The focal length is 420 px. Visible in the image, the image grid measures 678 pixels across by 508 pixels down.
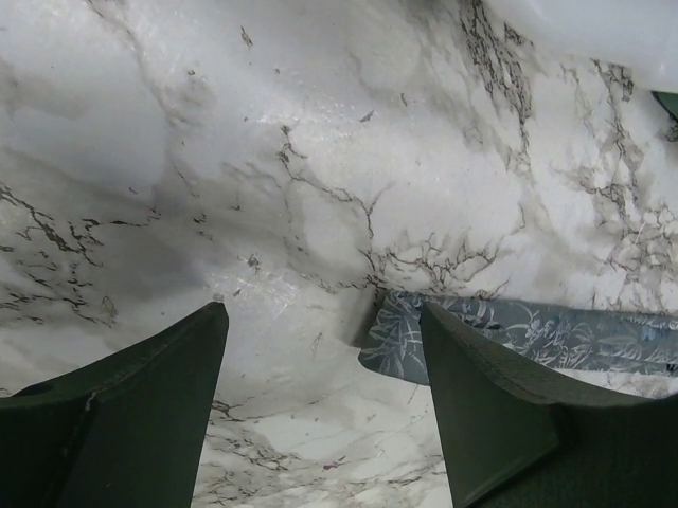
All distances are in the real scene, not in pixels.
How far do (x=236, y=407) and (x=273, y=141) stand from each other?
0.120 m

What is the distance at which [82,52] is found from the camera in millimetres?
120

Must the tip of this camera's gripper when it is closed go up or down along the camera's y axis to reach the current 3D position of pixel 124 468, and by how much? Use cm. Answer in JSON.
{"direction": "down", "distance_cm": 2.2}

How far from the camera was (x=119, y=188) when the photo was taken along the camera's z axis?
13.7 centimetres

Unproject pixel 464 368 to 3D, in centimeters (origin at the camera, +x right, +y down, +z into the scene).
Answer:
(2.9, 2.6, 9.8)

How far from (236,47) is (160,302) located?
9.6cm

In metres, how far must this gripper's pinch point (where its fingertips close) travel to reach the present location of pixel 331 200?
0.052

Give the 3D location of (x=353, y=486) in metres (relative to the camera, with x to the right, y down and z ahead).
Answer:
(0.007, 0.140, 0.253)

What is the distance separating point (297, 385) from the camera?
0.204 m

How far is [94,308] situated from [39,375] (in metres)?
0.030

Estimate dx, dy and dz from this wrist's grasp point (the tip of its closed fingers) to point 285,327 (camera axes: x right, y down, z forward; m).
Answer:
(-0.019, 0.012, 0.039)

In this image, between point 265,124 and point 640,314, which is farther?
point 640,314

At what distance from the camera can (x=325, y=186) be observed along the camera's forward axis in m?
0.173

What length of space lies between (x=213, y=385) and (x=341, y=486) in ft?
0.507

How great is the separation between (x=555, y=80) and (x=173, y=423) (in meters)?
0.235

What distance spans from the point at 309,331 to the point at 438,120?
11.4cm

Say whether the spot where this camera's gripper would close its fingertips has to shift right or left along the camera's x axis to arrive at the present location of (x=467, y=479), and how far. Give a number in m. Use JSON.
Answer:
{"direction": "right", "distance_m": 0.036}

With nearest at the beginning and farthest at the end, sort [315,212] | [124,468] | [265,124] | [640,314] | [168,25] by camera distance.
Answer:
1. [124,468]
2. [168,25]
3. [265,124]
4. [315,212]
5. [640,314]

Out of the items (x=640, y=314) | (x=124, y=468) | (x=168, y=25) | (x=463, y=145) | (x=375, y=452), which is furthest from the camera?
(x=640, y=314)

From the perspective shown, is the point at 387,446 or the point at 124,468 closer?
the point at 124,468

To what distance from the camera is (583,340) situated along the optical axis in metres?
0.298

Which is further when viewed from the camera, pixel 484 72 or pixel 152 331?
pixel 484 72

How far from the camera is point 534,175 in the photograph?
23.4 cm

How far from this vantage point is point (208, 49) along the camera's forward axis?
0.135m

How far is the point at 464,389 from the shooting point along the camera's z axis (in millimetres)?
98

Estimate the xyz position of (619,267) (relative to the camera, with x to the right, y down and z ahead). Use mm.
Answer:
(214, 6, 318)

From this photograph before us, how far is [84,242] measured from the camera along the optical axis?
13.7 centimetres
